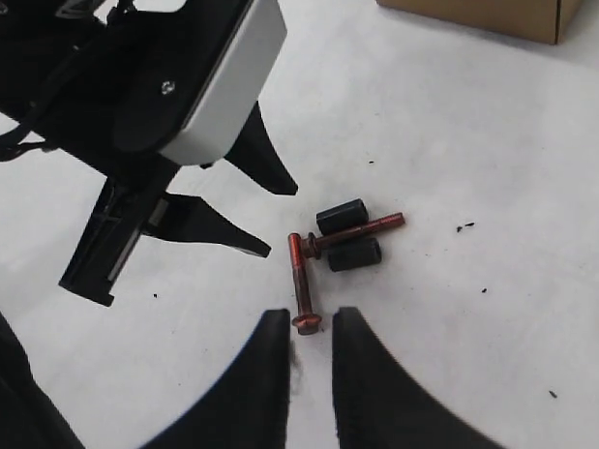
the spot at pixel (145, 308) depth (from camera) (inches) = 15
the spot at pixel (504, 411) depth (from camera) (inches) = 10
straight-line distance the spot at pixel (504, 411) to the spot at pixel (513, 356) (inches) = 1
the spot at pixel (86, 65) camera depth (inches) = 7
